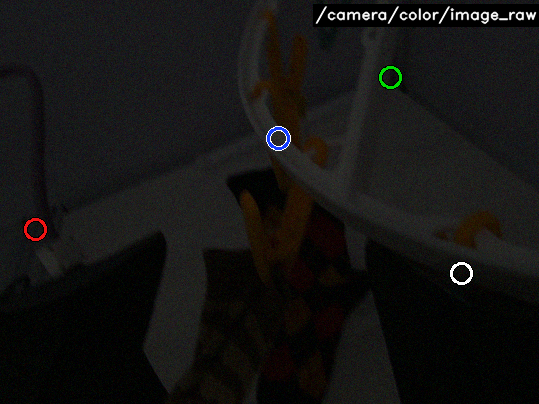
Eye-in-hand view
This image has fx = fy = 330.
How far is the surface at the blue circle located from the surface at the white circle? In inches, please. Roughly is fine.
3 inches
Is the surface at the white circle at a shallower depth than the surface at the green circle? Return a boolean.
true
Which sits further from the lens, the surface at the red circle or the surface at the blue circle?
the surface at the red circle
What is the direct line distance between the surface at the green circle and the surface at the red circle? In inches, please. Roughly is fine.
29 inches
